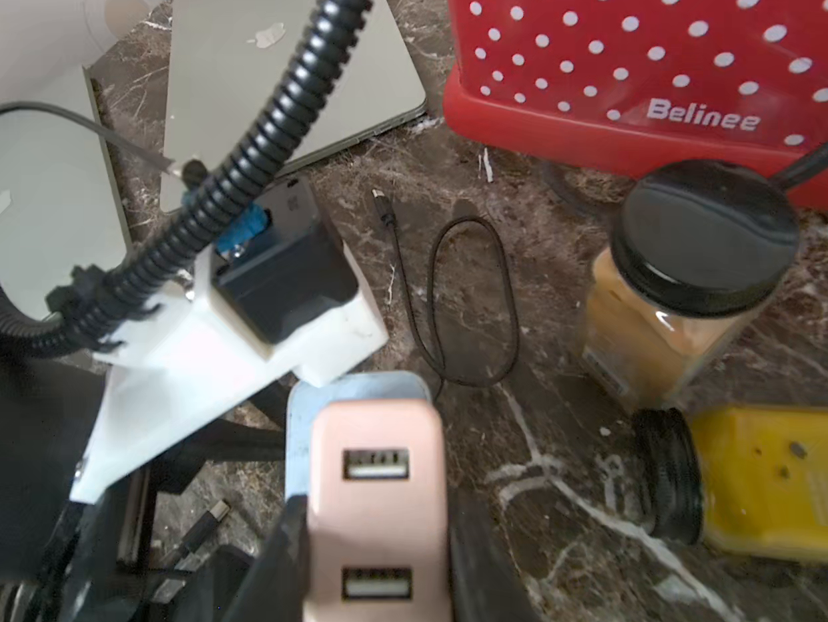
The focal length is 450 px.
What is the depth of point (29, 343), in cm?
12.2
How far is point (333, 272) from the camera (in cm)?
11.4
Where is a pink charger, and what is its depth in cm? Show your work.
Location: (376, 604)
Edges: (308, 530), (447, 529)
Apparent span = √((447 - 308)² + (530 - 529)²) = 139 px
Real span ≈ 2.4 cm
Distance from the camera = focal length · real span / apparent span = 450 · 2.4 / 139 = 7.8 cm
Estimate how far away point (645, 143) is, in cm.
22.5
